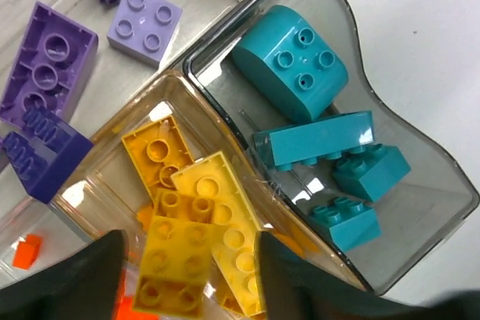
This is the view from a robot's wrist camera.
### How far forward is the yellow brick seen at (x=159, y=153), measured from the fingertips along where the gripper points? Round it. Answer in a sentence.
Measured along the approach axis, the fingertips are short of the yellow brick seen at (x=159, y=153) by 6 centimetres.

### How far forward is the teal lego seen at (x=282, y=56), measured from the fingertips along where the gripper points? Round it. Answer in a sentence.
Measured along the approach axis, the fingertips are short of the teal lego seen at (x=282, y=56) by 9 centimetres.

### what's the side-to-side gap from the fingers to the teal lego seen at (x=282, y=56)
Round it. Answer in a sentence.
Centering the tool tip on the teal lego seen at (x=282, y=56) calls for a sideways translation of 5 centimetres right.

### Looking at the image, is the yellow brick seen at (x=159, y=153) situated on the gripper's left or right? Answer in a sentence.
The side of the gripper that the yellow brick seen at (x=159, y=153) is on is the left.

